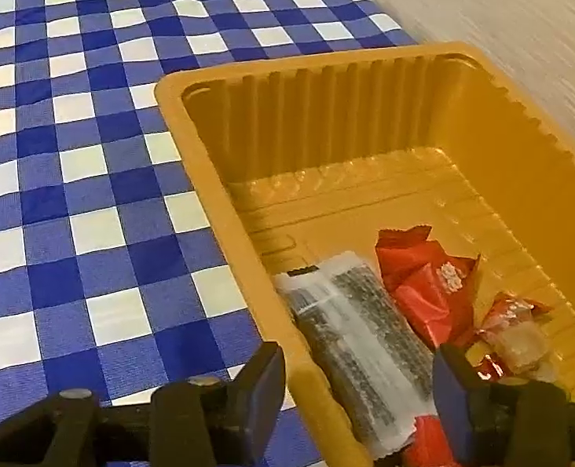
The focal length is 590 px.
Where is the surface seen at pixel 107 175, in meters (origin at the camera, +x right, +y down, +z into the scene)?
(-0.106, -0.033, 0.331)

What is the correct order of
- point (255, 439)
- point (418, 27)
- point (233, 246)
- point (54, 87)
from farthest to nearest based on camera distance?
point (418, 27), point (54, 87), point (233, 246), point (255, 439)

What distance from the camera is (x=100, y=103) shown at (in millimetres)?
374

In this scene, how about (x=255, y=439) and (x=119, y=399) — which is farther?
(x=119, y=399)

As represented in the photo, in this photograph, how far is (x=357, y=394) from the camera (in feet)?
0.69

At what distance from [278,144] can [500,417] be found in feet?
0.85

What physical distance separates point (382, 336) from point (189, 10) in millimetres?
352

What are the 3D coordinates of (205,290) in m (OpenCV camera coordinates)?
(-0.041, 0.028, 0.288)

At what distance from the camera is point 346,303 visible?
23.3 centimetres

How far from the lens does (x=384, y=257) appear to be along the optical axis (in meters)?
0.26

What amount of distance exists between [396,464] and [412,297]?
0.262 feet

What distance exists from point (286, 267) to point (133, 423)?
21.2 centimetres

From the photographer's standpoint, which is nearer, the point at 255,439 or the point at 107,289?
the point at 255,439

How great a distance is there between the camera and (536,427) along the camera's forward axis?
7.9cm

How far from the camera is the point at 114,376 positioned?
0.25 metres

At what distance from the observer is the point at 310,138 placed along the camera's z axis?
34.2 cm

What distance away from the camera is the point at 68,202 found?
0.32 meters

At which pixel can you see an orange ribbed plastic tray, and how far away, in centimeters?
[331, 85], 32.8 centimeters
